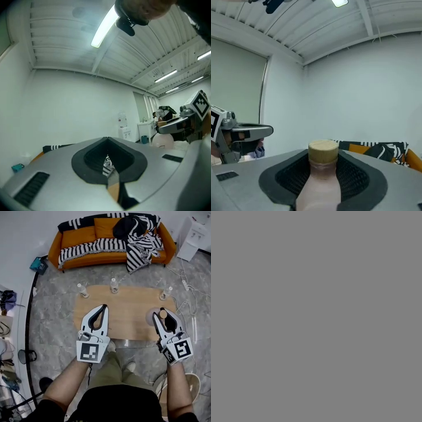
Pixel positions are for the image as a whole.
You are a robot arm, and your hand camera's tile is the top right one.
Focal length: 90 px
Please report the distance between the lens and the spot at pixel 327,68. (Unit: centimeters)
214.0
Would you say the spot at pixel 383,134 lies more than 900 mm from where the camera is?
Yes.
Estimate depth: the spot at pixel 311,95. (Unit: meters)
2.304
